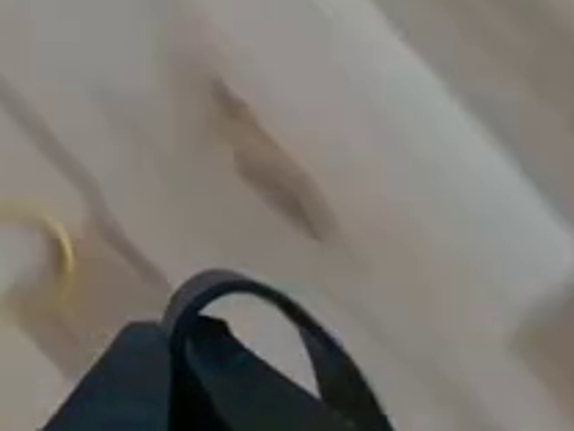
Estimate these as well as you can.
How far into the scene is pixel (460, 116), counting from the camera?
about 25.5 cm

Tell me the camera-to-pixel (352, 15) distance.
about 24.8 cm

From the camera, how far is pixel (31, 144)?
about 24.0 cm

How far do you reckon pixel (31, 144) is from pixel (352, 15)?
about 9.4 cm

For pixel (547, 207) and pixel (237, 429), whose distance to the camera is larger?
pixel (547, 207)

